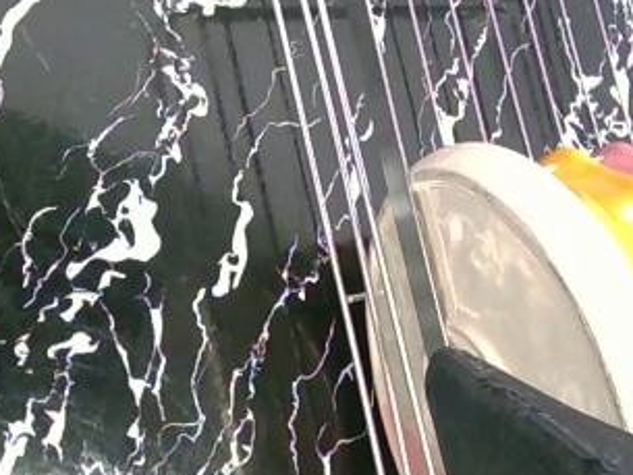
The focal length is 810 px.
(1) From where this photo was taken, how far away is the surface at x=214, y=173 in centimetres?
Solution: Somewhere near 41.1 centimetres.
(2) Distance of the surface at x=69, y=293 from camera < 26 centimetres? (yes/no)
Solution: No
(3) What's the depth of the surface at x=293, y=337 in this frame in centimetres?
Solution: It's 41.6 centimetres away.
